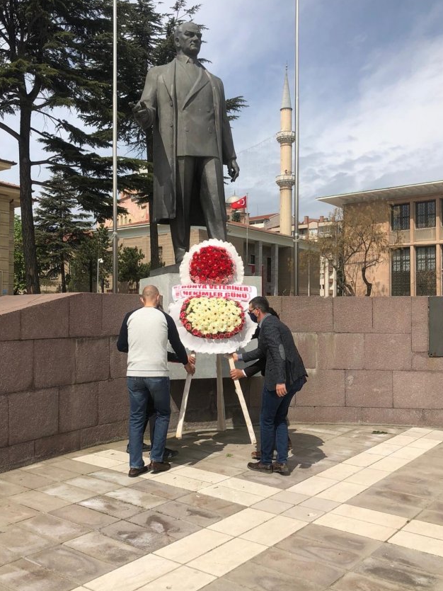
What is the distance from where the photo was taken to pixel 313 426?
8.11 metres

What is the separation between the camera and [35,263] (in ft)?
65.5

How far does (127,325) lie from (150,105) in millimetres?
3485

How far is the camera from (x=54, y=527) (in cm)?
409

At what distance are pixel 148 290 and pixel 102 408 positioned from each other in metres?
1.89

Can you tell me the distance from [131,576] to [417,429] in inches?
227

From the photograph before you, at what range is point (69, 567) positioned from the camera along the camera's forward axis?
3.45m

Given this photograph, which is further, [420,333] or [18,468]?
[420,333]

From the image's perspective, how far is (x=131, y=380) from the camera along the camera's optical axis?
17.7ft

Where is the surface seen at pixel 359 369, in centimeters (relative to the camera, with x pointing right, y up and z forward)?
(207, -111, 825)

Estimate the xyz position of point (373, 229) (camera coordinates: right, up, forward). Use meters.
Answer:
(11.76, 5.09, 42.98)

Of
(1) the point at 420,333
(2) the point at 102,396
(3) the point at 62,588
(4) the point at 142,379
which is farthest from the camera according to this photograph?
(1) the point at 420,333

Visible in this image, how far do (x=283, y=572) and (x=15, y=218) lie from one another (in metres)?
59.5

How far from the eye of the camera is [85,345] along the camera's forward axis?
6.44m

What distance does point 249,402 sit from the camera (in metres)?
8.15

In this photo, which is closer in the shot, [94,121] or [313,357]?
[313,357]

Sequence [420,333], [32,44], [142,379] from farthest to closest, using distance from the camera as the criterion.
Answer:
[32,44] → [420,333] → [142,379]

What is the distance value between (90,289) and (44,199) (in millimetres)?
7035

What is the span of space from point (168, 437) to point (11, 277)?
2878 centimetres

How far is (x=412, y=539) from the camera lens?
4.00 m

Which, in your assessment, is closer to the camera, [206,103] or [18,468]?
[18,468]

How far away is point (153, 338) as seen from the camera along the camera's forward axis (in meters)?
5.41

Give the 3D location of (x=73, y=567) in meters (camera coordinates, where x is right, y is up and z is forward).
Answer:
(-0.94, -1.74, 3.46)
